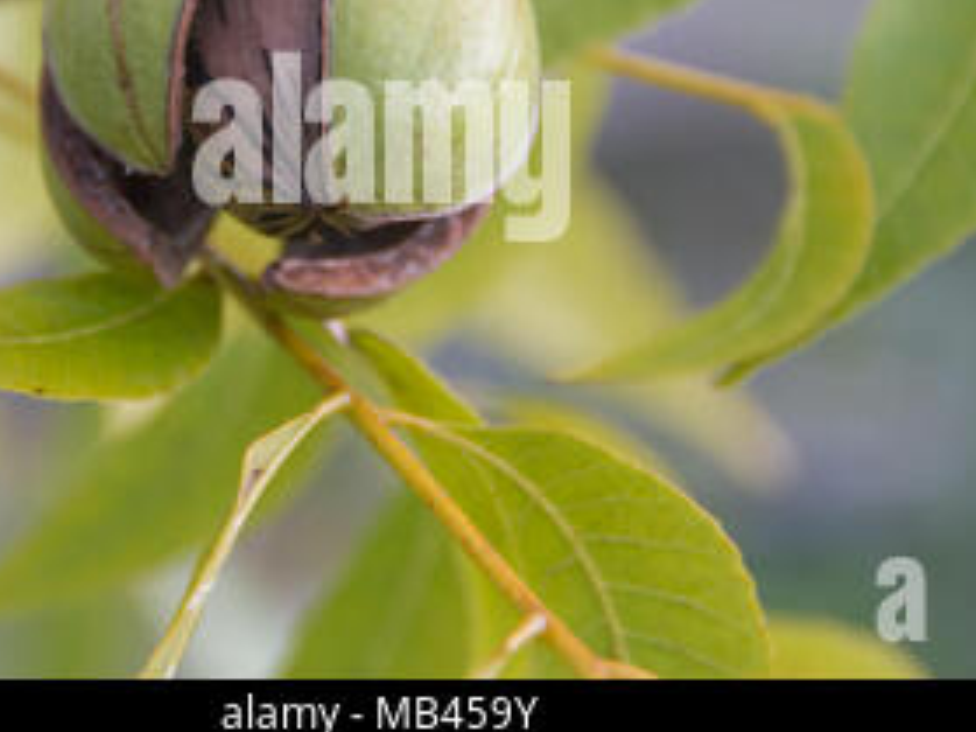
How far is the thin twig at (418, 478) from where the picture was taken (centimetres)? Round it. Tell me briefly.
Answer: Somewhere near 21 centimetres.
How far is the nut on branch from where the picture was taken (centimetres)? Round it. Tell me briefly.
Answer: Somewhere near 21 centimetres.
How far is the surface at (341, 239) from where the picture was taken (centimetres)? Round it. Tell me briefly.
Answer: Somewhere near 22 centimetres.
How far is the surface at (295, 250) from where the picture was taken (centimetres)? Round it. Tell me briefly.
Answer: Somewhere near 22 centimetres.
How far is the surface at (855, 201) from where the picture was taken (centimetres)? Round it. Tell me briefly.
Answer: Somewhere near 23 centimetres.
